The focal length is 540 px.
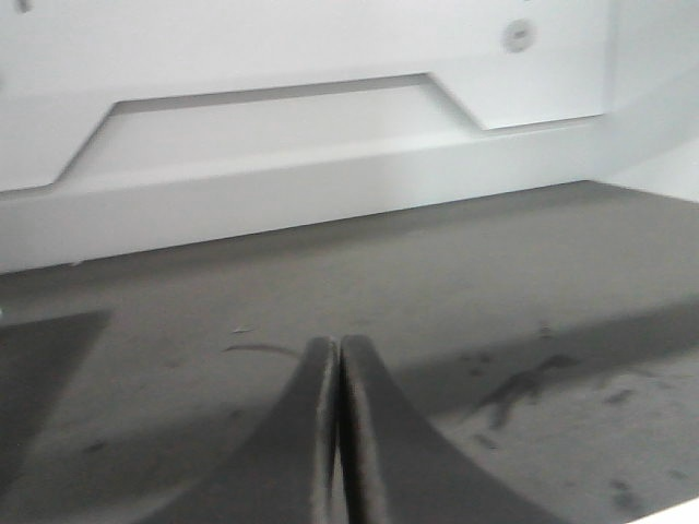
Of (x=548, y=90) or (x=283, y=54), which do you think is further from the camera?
(x=548, y=90)

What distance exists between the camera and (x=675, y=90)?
91.3 centimetres

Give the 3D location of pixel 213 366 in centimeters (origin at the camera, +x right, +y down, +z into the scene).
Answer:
(-11.4, 12.2, 51.7)

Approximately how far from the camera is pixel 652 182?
98.6 centimetres

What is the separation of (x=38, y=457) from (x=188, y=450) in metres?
0.115

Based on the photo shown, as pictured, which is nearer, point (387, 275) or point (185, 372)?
point (185, 372)

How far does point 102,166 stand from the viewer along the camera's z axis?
2.807ft

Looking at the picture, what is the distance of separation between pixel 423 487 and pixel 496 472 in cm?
32.2

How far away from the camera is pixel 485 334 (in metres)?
0.524

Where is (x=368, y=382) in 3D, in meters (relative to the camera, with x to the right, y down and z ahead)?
(0.006, 0.025, 0.094)

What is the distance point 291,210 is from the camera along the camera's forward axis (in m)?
0.960

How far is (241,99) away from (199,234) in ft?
0.778

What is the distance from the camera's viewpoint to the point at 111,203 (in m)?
0.876

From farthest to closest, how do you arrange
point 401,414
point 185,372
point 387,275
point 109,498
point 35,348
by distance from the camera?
point 387,275, point 35,348, point 185,372, point 109,498, point 401,414

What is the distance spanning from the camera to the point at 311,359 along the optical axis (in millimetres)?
106

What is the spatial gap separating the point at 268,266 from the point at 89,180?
0.327 meters

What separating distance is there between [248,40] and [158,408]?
1.961 ft

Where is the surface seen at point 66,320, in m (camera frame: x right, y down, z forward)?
(-0.324, 0.100, 0.663)

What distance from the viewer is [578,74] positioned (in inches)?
40.16

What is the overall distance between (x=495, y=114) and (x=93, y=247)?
2.420 feet

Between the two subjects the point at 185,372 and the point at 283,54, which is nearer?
the point at 185,372

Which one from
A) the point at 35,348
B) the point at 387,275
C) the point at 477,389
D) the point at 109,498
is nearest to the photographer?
the point at 109,498

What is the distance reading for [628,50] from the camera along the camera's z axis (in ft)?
3.251
